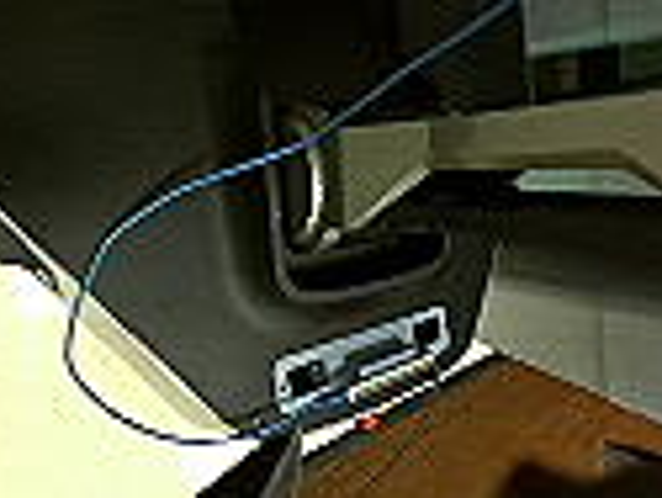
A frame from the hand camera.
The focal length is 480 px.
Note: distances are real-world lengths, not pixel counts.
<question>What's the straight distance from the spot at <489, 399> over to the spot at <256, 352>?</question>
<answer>92.2 cm</answer>
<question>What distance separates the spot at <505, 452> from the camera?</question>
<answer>109.0 cm</answer>
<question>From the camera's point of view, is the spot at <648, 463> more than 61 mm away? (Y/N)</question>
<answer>Y</answer>
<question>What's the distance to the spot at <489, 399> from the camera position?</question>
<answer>117.4 cm</answer>
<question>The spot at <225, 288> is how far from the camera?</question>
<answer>41.0 cm</answer>
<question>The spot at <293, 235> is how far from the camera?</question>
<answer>39.9 cm</answer>
